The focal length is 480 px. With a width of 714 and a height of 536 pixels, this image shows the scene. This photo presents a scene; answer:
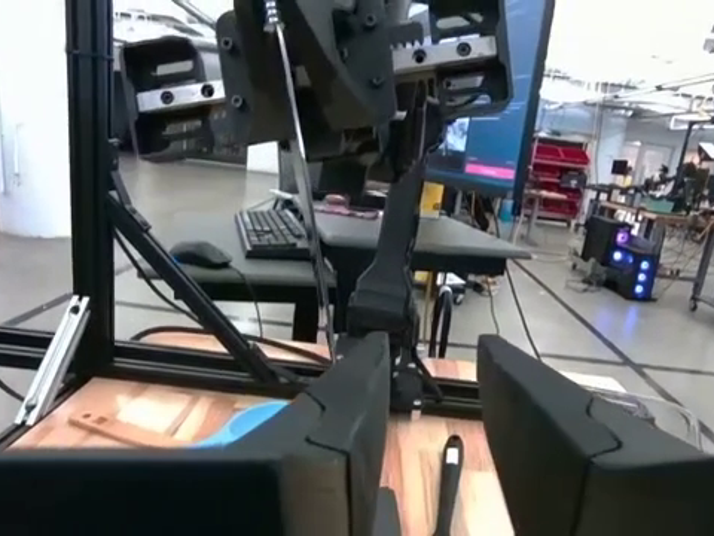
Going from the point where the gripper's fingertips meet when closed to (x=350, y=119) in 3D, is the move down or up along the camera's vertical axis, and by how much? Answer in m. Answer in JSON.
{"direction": "up", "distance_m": 0.083}

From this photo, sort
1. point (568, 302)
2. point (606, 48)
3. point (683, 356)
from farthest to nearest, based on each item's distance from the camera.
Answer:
1. point (606, 48)
2. point (568, 302)
3. point (683, 356)

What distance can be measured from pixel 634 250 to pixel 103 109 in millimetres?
4936

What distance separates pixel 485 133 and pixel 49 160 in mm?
4065

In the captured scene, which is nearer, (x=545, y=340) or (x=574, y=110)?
(x=545, y=340)

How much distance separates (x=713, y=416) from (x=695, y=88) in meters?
4.20

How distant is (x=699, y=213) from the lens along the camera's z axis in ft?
14.46

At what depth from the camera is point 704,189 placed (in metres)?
4.53

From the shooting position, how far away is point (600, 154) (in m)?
5.52

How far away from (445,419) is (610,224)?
485.7 centimetres

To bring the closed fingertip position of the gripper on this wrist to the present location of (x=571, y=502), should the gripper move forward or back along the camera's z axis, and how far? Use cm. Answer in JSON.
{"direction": "back", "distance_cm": 4.9}

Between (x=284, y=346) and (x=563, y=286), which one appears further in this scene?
(x=563, y=286)

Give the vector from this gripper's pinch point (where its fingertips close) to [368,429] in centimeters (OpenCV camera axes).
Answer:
(-1.6, 0.6, -3.4)

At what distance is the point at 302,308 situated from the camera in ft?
3.29

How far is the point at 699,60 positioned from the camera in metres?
5.03

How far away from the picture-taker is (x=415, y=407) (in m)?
0.62

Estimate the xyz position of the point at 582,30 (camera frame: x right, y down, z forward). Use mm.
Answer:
(2482, -2614, 5155)

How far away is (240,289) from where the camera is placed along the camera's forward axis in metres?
0.92

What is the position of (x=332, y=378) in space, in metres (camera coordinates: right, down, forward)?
(-0.004, 0.018, 0.080)

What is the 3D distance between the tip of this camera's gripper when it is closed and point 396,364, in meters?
0.53

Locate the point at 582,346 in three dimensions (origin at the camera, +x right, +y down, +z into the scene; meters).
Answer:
(1.566, 0.543, 3.255)

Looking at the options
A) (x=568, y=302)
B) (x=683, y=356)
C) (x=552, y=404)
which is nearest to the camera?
(x=552, y=404)

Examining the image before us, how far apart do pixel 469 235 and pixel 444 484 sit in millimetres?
750

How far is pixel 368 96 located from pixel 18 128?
4.56 m

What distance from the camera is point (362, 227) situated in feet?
3.59

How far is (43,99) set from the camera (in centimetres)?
378.0
